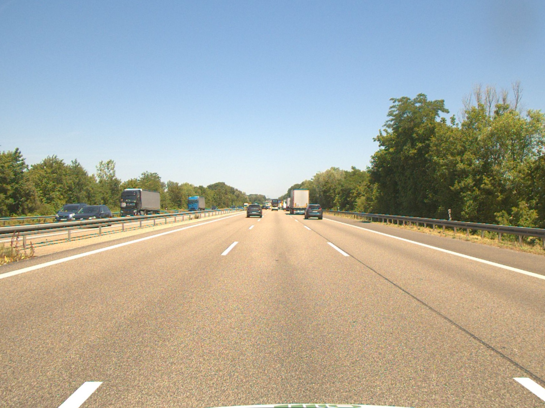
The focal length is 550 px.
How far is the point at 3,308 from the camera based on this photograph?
8.02 meters

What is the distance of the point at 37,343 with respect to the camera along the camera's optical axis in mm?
6059

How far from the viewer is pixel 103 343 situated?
20.0 ft

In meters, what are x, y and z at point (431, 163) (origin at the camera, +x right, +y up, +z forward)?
(13.33, 3.28, 45.66)

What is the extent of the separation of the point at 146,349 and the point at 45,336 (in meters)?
1.51

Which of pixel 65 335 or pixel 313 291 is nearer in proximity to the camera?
pixel 65 335

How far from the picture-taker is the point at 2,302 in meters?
8.41

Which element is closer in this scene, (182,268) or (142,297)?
(142,297)

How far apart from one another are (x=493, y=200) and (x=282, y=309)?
112ft

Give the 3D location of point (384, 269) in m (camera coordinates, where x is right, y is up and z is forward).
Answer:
(2.65, -1.49, 12.98)

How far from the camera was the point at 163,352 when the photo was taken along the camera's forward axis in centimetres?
581

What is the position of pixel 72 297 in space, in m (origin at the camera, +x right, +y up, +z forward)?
(-3.21, -1.43, 8.95)

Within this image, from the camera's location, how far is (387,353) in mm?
5662

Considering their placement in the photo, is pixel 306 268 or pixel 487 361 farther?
pixel 306 268

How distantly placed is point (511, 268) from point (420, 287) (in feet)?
15.2

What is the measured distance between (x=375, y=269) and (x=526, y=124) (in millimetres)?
30147

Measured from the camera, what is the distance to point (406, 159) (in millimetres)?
49422

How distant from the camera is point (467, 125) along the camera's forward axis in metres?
44.0

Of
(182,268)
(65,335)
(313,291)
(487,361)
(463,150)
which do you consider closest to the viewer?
(487,361)

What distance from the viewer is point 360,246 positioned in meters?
20.4

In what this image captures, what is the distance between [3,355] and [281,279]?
20.7 feet

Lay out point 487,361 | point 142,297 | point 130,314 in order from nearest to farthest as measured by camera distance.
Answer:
1. point 487,361
2. point 130,314
3. point 142,297

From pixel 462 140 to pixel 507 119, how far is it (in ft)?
11.7
